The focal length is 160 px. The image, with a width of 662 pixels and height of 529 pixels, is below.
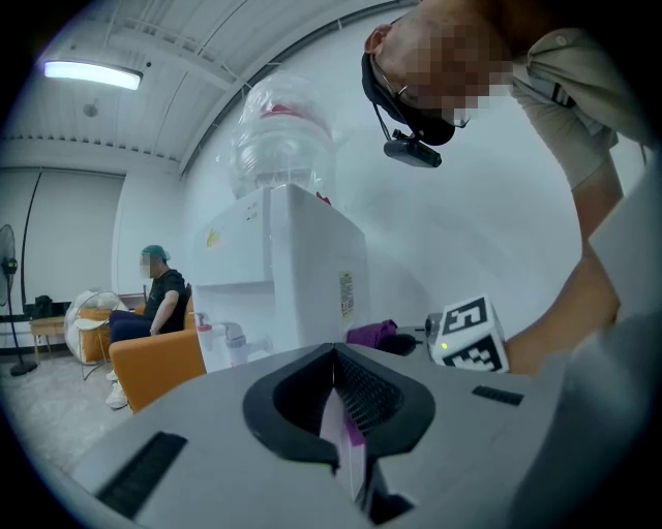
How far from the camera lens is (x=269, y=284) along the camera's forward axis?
0.16 meters

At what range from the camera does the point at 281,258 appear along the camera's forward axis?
0.474ft

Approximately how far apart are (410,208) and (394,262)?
16.9cm

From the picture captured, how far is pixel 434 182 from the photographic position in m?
0.38

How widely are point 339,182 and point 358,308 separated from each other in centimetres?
45.3

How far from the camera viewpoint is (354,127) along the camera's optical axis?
493 mm

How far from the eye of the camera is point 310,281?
0.16 m

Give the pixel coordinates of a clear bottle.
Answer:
(281, 135)

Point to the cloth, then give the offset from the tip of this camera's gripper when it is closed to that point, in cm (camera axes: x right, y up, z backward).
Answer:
(372,334), offset (5.2, -5.0, -10.7)

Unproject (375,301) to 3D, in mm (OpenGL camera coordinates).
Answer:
(134, -113, -466)

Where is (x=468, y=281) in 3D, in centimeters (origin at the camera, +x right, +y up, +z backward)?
(36.1, -4.5, -34.0)

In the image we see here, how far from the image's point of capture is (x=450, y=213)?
0.36m

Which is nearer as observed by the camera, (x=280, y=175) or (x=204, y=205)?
(x=280, y=175)

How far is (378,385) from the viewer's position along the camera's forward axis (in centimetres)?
6.6

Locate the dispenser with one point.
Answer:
(301, 280)

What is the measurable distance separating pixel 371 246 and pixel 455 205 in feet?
0.89

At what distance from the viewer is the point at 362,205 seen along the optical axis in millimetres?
487

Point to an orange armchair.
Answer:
(156, 367)

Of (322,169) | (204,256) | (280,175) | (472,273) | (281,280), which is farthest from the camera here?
(472,273)

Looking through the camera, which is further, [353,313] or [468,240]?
[468,240]
